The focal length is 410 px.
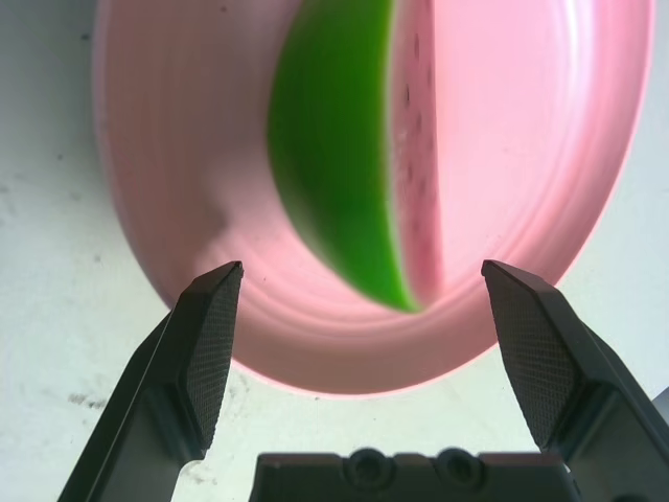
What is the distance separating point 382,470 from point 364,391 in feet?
0.405

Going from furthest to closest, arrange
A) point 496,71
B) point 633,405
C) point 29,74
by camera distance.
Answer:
point 496,71 → point 29,74 → point 633,405

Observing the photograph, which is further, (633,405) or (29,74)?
(29,74)

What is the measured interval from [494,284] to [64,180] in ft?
0.431

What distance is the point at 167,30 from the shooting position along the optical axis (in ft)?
0.355

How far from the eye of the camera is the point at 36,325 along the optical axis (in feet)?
0.442

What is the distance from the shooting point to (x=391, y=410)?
221 mm

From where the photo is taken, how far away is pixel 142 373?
0.255 ft

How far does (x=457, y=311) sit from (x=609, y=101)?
0.110 metres

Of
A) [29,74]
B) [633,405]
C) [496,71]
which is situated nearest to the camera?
[633,405]

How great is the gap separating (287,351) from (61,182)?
99 mm

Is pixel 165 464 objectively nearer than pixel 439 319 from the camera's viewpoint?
Yes

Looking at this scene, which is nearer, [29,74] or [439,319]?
[29,74]

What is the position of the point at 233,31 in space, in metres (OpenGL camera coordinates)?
(-0.027, 0.063, -0.118)

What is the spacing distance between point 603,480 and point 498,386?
7.46 inches

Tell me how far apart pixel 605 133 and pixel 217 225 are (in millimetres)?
167

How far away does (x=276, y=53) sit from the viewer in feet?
0.410

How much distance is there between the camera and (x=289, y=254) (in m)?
0.153

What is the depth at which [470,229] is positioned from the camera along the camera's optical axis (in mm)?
180

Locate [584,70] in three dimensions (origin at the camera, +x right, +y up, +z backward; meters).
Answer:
(0.106, 0.074, -0.168)

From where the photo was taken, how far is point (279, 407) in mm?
189

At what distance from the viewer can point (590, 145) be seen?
0.179m

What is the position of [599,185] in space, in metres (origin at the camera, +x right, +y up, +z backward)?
(0.120, 0.029, -0.180)
